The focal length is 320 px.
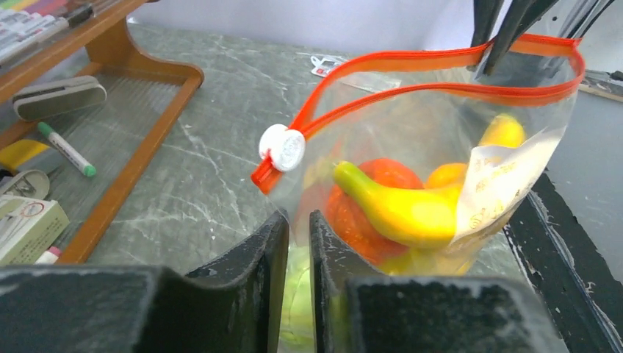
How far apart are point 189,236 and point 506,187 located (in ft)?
1.008

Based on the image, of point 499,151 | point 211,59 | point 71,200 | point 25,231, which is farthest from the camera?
point 211,59

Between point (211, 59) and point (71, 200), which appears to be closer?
point (71, 200)

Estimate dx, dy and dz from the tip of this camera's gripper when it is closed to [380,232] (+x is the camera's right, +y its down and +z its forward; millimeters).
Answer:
(45, 13, 30)

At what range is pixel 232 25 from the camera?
2.480ft

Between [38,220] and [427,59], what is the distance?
1.131 ft

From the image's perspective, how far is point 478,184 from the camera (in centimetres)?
17.1

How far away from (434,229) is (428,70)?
0.086 m

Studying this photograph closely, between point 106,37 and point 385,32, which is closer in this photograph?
point 106,37

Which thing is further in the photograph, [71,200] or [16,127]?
[16,127]

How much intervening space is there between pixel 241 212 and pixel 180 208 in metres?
0.072

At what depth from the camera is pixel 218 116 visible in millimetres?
508

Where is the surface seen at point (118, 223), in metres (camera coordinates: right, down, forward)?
(-0.216, 0.050, 0.353)

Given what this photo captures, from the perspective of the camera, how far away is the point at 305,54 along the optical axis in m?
0.694

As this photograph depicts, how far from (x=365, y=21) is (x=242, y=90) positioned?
370 millimetres

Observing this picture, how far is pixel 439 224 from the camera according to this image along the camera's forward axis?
6.69 inches

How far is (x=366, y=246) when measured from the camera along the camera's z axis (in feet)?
0.624

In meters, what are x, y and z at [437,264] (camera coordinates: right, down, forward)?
(0.077, 0.052, 0.192)

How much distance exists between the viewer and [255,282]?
6.8 cm

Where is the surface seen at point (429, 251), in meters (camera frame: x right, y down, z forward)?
(0.068, 0.042, 0.180)

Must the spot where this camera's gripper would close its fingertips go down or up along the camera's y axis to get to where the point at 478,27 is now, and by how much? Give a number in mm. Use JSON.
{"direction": "up", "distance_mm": 108}

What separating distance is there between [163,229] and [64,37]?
21.3 centimetres

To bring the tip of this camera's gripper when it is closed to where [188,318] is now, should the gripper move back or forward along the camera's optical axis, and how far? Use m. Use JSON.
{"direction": "back", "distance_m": 0.112}

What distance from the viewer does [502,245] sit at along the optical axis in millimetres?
394

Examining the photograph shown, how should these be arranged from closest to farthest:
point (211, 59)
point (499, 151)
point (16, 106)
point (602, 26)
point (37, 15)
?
point (499, 151) < point (37, 15) < point (16, 106) < point (211, 59) < point (602, 26)

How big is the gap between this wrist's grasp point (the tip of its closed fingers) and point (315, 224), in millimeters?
30

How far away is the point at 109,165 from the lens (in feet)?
1.317
